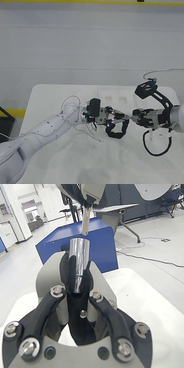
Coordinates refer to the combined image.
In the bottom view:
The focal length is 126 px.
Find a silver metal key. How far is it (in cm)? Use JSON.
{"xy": [85, 221], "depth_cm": 13.0}
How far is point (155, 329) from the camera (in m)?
0.317
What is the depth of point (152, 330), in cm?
31.8
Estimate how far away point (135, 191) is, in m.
3.669
